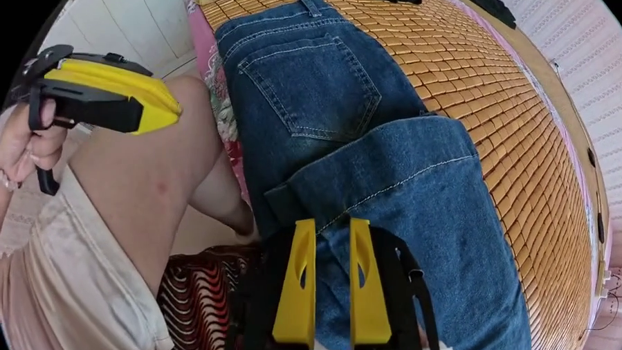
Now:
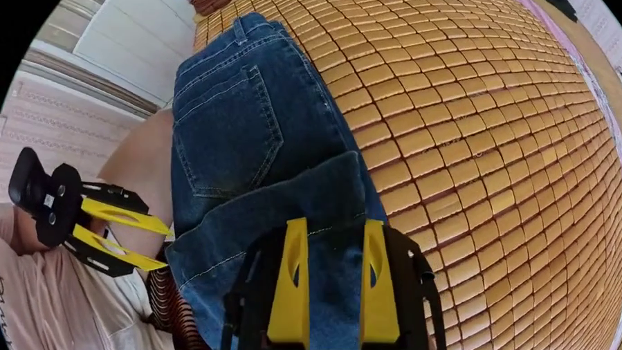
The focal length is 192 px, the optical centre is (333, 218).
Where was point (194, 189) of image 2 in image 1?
[289, 129]
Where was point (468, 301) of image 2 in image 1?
[504, 212]
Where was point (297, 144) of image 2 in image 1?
[394, 100]
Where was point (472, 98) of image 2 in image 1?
[468, 89]
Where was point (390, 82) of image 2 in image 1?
[426, 73]
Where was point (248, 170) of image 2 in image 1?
[357, 114]
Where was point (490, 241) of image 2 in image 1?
[502, 173]
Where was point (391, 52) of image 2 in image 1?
[418, 54]
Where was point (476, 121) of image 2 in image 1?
[474, 103]
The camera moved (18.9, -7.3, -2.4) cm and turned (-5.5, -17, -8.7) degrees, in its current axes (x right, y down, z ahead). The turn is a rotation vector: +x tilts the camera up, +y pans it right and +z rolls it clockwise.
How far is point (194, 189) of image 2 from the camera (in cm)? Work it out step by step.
Same point in image 1: (289, 129)
Lens distortion: too large to triangulate
Estimated depth ~ 19.4 cm
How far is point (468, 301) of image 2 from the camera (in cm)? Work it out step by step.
Same point in image 1: (504, 212)
Lens distortion: too large to triangulate
Estimated depth ~ 17.3 cm
